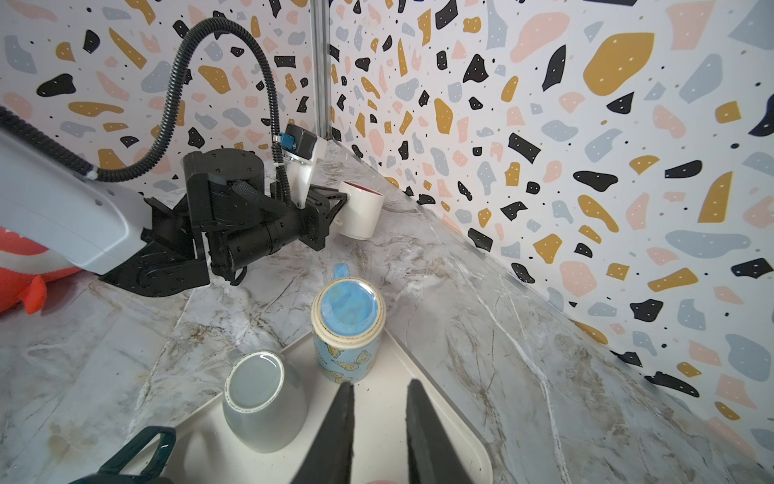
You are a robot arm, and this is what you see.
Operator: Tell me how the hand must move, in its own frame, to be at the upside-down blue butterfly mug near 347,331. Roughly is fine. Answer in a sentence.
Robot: It's 4 centimetres left, 12 centimetres down and 15 centimetres forward.
